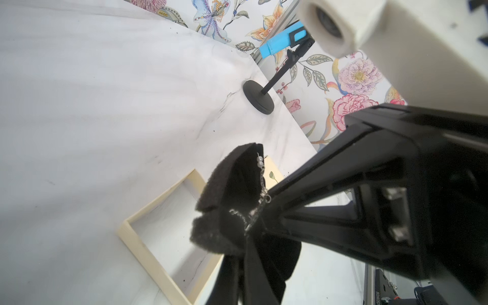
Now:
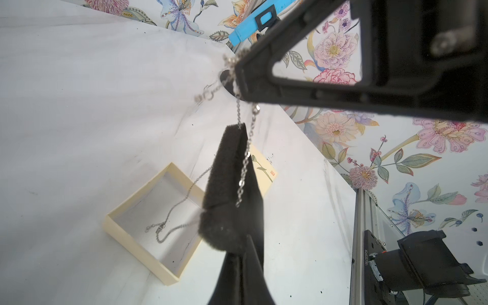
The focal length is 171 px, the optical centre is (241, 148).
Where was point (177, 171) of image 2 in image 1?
[198, 179]
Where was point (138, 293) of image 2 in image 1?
out of view
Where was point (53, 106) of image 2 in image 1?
[83, 93]
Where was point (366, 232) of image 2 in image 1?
[377, 271]
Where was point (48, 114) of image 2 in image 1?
[77, 101]
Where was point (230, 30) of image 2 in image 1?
[256, 42]
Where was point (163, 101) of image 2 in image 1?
[188, 103]
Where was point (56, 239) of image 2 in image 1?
[68, 238]
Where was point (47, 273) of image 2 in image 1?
[52, 277]
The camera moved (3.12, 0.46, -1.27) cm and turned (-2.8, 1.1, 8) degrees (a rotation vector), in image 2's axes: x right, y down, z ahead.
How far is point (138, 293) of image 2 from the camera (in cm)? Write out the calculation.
Same point in image 1: out of view, so can't triangulate
Depth by eye ≈ 15.5 cm
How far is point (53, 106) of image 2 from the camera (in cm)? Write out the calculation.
Same point in image 1: (83, 93)
Lens distortion: small
With the camera's turn undone = (83, 93) rotated by (2.8, -1.1, -8) degrees = (68, 106)
Parallax in x = 68 − 53 = 15 px
Pixels from centre = 68 − 241 = -173 px
Depth = (focal length × move right − pixels from centre × move ahead) ÷ parallax = (171 × 3.12 − (-173) × (-1.27)) ÷ 15 = (533.52 − 219.71) ÷ 15 = 313.81 ÷ 15 = 20.9 cm
